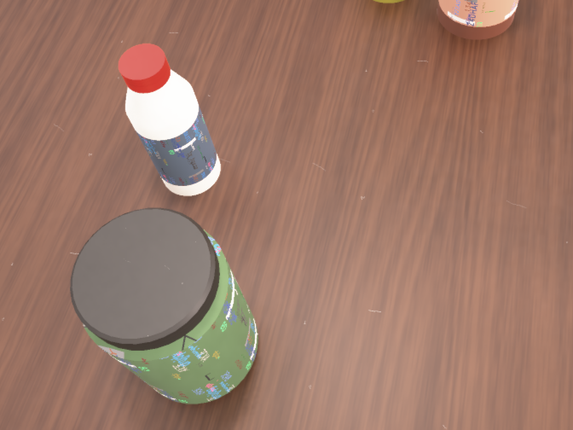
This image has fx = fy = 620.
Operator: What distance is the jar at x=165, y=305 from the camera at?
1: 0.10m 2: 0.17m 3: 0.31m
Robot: 3
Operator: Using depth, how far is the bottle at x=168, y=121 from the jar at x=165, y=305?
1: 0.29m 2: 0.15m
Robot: 2
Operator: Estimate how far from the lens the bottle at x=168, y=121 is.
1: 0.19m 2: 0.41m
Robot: 2
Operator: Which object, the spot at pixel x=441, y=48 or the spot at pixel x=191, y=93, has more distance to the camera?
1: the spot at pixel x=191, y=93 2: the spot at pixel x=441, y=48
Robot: 2
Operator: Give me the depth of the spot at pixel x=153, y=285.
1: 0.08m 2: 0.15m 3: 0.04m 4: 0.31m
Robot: 4
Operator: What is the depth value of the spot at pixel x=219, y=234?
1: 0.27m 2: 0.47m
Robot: 2
